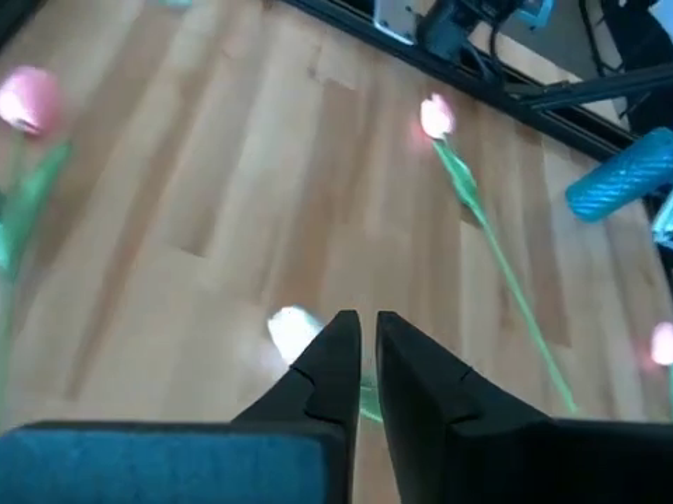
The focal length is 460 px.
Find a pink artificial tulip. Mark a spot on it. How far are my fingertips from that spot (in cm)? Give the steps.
Where the fingertips would meet: at (371, 335), depth ≈ 11.0 cm
Pink artificial tulip: at (28, 97), depth ≈ 29.6 cm
Ahead = object depth - fingertip depth = 29.6 - 11.0 = 18.6 cm
Right of the fingertips ≈ -20.8 cm
Down from the fingertips ≈ -12.4 cm
Straight-line distance = √(ahead² + right² + down²) = √(18.6² + (-20.8)² + (-12.4)²) = 30.5 cm
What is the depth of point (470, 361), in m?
0.383
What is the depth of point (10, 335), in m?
0.256
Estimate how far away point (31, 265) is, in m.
0.277
